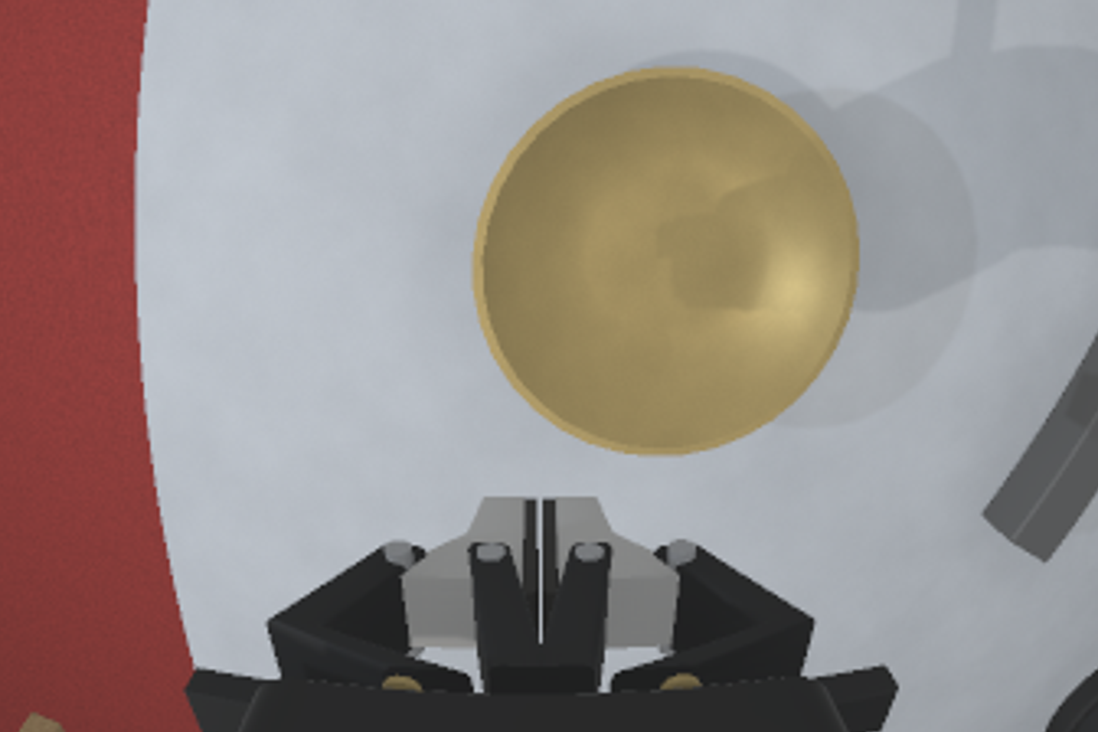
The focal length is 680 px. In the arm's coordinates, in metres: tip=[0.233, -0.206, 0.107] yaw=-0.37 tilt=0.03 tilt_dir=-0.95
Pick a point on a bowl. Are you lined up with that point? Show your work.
Bowl: at (665, 259)
Spot straight below the gripper: (533, 384)
Offset right in the image ~ 0.044 m
Offset up in the image ~ 0.034 m
Image right, in the arm's axes = (cos(yaw), sin(yaw)) = (cos(-0.37), sin(-0.37)) = (0.932, -0.362)
Image up, in the arm's axes = (-sin(yaw), cos(yaw)) = (0.362, 0.932)
Move = offset right * image right + offset up * image up = 0.044 * (0.932, -0.362) + 0.034 * (0.362, 0.932) = (0.053, 0.016) m
Goal = tip + move = (0.233, -0.206) + (0.053, 0.016) = (0.286, -0.190) m
Distance to move = sqrt(0.053**2 + 0.016**2) = 0.055 m
Lined up (within 0.02 m)? 0.055 >= 0.02, so no
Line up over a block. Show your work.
Block: at (1080, 439)
Spot straight below the gripper: (533, 384)
Offset right in the image ~ 0.234 m
Offset up in the image ~ -0.039 m
Image right, in the arm's axes = (cos(yaw), sin(yaw)) = (cos(-0.37), sin(-0.37)) = (0.932, -0.362)
Image up, in the arm's axes = (-sin(yaw), cos(yaw)) = (0.362, 0.932)
Move = offset right * image right + offset up * image up = 0.234 * (0.932, -0.362) + (-0.039) * (0.362, 0.932) = (0.204, -0.121) m
Goal = tip + move = (0.233, -0.206) + (0.204, -0.121) = (0.437, -0.327) m
Distance to move = sqrt(0.204**2 + (-0.121)**2) = 0.237 m
Lined up before moving (within 0.02 m)? 0.237 >= 0.02, so no
